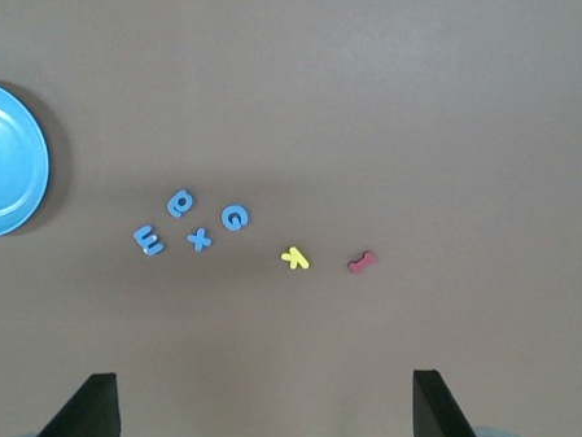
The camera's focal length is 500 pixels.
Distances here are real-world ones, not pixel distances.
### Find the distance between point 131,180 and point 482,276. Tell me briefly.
It comes to 465 mm.

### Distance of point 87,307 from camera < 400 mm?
no

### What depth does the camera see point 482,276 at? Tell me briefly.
It's roughly 646 mm from the lens.

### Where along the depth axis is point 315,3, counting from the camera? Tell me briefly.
Somewhere near 578 mm.

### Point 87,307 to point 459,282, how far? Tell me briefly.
491 mm or so.

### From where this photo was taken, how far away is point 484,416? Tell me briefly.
I'd say 692 mm.

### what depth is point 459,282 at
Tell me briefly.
It's 648 mm away.

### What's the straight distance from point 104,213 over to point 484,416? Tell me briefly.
It's about 578 mm.

